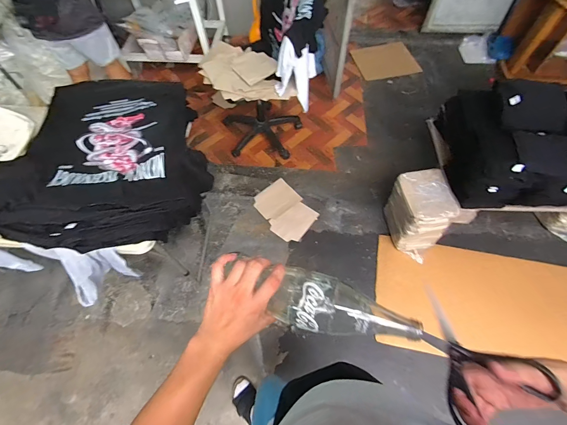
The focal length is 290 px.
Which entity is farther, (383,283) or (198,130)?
(198,130)

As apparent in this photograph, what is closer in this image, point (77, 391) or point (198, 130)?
point (77, 391)

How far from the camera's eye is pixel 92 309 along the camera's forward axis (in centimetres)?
160.9

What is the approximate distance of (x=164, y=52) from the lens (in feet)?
7.74

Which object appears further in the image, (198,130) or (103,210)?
(198,130)

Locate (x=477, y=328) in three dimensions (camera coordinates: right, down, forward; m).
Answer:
(1.163, 0.694, 1.722)

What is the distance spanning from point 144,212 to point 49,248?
349 millimetres

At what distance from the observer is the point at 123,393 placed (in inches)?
55.35

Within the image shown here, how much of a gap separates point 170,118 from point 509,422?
1.17 meters

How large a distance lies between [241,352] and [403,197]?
1.13 metres

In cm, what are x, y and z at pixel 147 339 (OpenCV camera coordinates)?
(-71.8, 67.0, 151.6)

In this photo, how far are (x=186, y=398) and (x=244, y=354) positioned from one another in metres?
1.20

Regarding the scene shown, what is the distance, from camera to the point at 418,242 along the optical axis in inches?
66.62

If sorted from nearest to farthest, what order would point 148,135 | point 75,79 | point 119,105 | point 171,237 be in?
1. point 148,135
2. point 119,105
3. point 171,237
4. point 75,79

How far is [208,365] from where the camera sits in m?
0.36

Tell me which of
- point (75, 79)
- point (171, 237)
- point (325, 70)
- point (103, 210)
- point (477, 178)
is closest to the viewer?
point (103, 210)

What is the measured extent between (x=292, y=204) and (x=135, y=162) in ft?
3.54

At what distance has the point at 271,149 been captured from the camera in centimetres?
217.4

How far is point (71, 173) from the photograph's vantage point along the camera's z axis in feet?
2.93

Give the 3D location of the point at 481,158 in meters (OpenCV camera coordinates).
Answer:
(0.900, -0.245, 1.307)

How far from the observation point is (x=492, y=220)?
181.3 cm

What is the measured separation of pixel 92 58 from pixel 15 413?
6.379 ft

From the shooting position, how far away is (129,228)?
88.1cm
